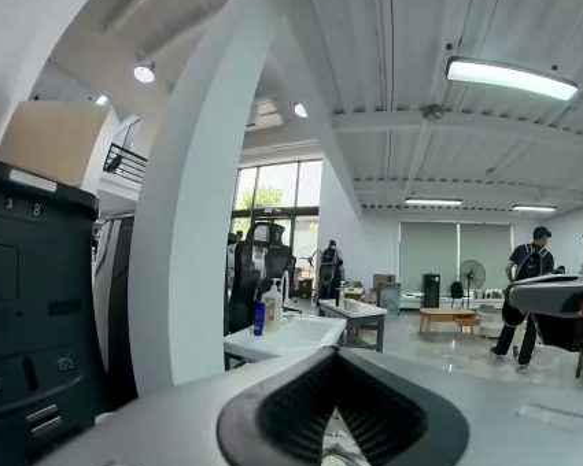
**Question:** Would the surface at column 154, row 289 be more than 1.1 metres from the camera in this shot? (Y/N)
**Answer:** N.

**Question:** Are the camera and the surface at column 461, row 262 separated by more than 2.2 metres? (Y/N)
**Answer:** Y.

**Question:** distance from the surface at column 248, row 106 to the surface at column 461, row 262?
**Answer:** 5.77 metres.

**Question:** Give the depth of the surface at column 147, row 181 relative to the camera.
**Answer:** 0.60 metres.

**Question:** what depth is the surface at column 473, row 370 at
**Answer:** 1.46 metres.

